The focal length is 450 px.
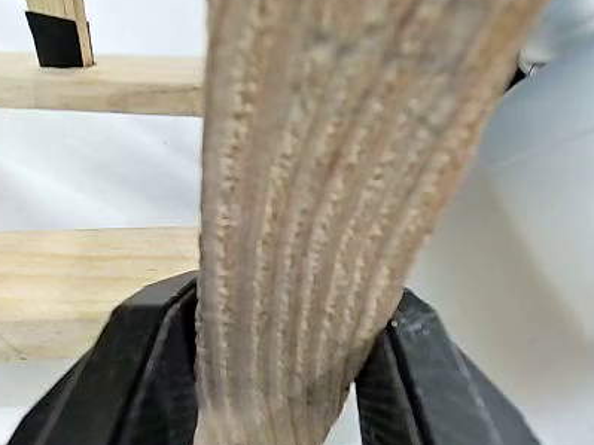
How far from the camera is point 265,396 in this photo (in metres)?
0.08

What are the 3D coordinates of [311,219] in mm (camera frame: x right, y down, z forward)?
(2, 0, 62)

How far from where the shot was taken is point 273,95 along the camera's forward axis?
0.06 metres

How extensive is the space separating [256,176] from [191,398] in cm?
3.9

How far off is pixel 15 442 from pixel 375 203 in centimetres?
5.8

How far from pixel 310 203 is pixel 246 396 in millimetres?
39

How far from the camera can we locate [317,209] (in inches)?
2.42

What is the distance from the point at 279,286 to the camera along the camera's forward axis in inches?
2.60

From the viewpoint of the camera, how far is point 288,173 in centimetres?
6.0

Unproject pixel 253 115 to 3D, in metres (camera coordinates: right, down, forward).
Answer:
(-0.005, -0.013, 0.058)

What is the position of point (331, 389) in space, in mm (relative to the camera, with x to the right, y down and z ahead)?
(6, 29, 76)

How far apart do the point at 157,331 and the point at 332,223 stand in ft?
0.10

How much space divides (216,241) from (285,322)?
1.7cm

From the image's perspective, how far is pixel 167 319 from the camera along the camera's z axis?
65 mm

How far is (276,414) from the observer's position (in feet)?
0.27

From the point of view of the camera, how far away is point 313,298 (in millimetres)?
67

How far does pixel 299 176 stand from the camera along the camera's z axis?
0.06 metres
